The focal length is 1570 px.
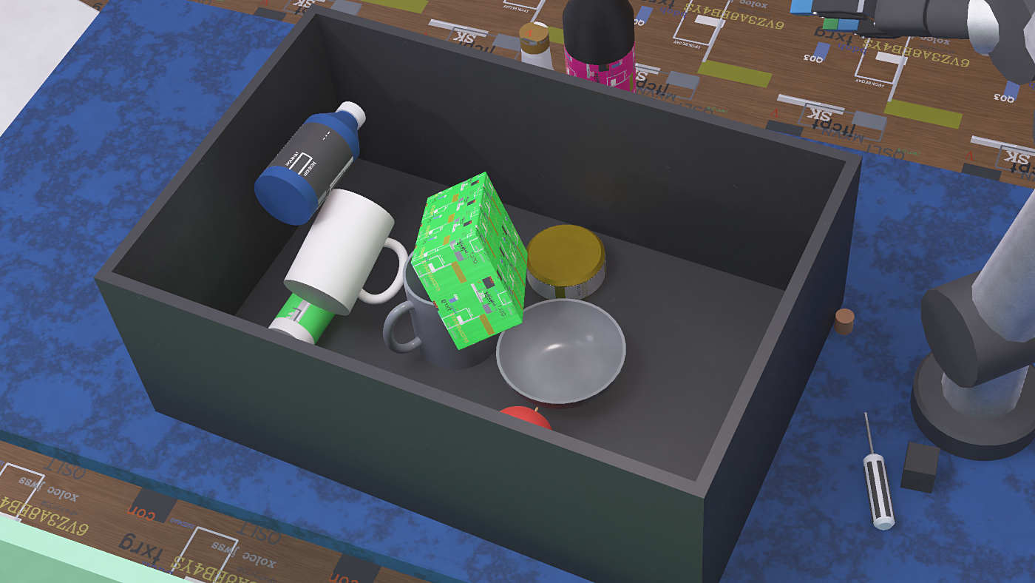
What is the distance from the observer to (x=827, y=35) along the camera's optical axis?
3.049m

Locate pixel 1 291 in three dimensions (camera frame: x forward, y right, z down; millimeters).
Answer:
(1735, -570, 0)

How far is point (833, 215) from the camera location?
1421 mm

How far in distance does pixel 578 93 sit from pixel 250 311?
0.429 metres

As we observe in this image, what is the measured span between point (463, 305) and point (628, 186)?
318 millimetres

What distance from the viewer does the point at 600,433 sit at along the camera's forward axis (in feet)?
5.097

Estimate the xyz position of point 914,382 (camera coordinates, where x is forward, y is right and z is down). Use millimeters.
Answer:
(1527, 386, 88)

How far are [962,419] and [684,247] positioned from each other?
0.344 metres

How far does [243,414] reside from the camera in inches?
60.05

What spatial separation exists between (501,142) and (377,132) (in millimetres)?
166

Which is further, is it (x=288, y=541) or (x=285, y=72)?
(x=288, y=541)

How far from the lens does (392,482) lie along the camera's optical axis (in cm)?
148.8

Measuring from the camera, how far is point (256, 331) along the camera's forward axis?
139.1cm

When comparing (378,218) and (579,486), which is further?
(378,218)

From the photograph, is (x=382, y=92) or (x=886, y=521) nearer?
(x=886, y=521)

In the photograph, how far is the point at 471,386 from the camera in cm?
160.1

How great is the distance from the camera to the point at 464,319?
1393mm

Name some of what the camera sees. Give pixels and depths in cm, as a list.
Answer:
- mug (344, 254): 156.8 cm
- cap (843, 321): 159.4 cm
